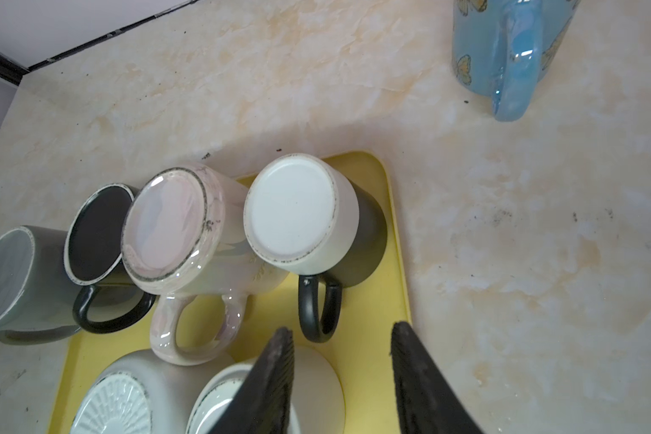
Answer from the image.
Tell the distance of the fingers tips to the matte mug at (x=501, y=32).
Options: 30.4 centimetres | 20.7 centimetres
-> 20.7 centimetres
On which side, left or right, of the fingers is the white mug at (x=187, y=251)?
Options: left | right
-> left
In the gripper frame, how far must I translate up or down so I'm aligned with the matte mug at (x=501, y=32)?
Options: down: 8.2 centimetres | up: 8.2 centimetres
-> up: 8.2 centimetres
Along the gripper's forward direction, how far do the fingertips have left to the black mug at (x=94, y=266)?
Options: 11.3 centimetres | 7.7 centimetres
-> 11.3 centimetres
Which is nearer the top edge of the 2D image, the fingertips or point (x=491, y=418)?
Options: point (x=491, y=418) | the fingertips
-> the fingertips
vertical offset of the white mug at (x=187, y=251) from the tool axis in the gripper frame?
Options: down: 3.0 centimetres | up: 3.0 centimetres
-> down: 3.0 centimetres
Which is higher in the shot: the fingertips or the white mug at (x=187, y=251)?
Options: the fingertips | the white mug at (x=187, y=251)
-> the white mug at (x=187, y=251)
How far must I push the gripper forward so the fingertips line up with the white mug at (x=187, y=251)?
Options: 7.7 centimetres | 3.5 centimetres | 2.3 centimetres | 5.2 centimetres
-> 7.7 centimetres
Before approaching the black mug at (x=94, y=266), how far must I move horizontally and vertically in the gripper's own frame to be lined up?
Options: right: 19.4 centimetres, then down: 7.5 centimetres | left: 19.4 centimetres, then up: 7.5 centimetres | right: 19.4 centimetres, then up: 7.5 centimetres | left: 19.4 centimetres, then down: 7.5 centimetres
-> left: 19.4 centimetres, then down: 7.5 centimetres
